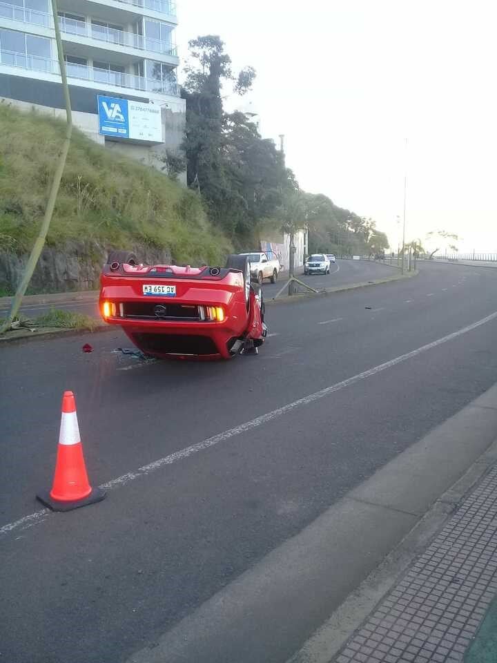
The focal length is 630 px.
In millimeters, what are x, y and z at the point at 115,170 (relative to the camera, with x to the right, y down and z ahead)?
(-7385, -8958, 35094)

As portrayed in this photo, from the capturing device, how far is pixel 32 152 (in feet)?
99.1

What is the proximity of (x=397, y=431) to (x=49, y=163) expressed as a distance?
27.5 meters

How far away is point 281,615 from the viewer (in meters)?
3.26

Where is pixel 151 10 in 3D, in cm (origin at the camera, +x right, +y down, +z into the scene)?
(-735, -2429, 4784)

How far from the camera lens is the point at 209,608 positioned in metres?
3.33

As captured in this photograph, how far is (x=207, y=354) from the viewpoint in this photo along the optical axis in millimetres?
9305

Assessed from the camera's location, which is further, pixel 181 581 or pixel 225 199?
pixel 225 199

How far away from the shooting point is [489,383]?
8.70 meters

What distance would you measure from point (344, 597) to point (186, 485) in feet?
6.16

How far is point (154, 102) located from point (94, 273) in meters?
22.3

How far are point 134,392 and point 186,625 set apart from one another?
4925mm

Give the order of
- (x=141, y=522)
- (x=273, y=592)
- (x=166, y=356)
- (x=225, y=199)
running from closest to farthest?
(x=273, y=592) → (x=141, y=522) → (x=166, y=356) → (x=225, y=199)

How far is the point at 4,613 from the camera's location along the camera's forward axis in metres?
3.25

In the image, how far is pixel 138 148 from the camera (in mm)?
43844

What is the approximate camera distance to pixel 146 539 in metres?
4.07

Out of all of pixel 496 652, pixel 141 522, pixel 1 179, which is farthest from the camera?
pixel 1 179

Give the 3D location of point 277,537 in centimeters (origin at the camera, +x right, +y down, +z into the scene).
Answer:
(19, 135, 412)

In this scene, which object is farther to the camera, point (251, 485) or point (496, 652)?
point (251, 485)

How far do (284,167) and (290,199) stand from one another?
20.2 m

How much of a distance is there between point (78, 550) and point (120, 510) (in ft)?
1.98

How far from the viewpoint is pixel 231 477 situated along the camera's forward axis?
5129 millimetres
